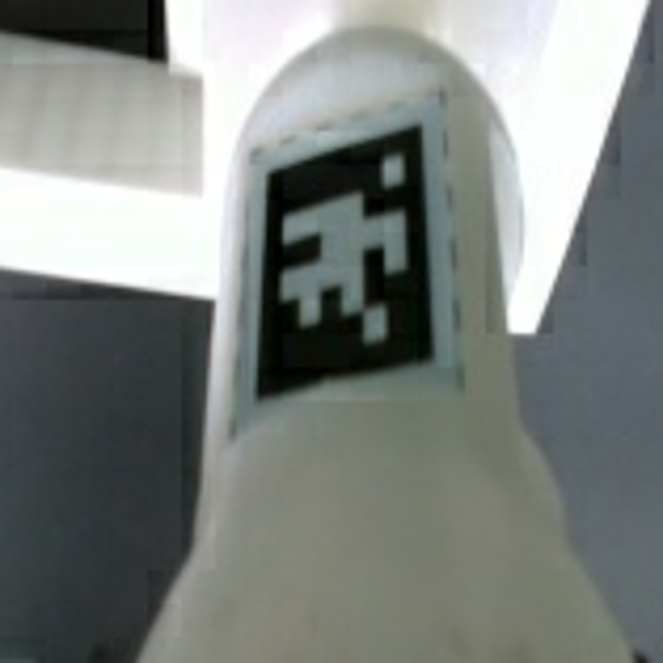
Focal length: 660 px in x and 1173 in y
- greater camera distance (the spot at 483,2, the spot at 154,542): The spot at 154,542.
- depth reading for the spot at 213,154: 12 centimetres.
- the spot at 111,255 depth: 17 centimetres.
